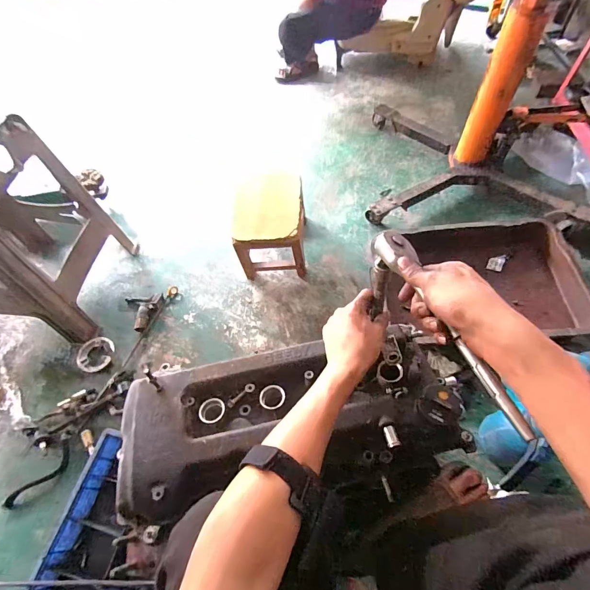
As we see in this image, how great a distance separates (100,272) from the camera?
140.5 centimetres

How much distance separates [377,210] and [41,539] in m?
1.419

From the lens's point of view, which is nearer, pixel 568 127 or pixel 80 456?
pixel 80 456

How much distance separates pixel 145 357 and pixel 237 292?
0.381 meters

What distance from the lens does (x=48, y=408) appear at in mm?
1143

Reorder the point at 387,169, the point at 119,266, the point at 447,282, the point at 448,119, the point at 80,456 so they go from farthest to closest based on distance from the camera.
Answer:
the point at 448,119 → the point at 387,169 → the point at 119,266 → the point at 80,456 → the point at 447,282

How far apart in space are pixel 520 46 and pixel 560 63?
1328 mm

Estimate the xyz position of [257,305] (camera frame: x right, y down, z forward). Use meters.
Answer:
(-0.132, 0.037, 1.272)

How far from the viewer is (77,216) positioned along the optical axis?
4.337 ft

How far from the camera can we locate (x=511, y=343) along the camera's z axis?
0.918 ft

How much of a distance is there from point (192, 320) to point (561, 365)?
1.154 metres

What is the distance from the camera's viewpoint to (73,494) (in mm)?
927

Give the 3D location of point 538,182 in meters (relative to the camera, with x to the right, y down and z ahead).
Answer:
(1.042, -0.483, 1.517)

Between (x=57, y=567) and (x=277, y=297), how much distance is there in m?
0.914

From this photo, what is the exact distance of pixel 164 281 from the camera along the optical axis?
54.43 inches

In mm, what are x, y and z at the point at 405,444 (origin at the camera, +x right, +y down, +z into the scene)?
(158, 214, 514)

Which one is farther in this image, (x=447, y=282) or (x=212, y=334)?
(x=212, y=334)

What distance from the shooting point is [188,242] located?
1.474 m

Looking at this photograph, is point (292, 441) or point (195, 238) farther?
point (195, 238)

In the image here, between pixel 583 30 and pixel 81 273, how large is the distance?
2.742 metres

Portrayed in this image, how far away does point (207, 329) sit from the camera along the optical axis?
1.242 m

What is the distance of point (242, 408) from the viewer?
20.67 inches

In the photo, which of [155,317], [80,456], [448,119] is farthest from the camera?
[448,119]
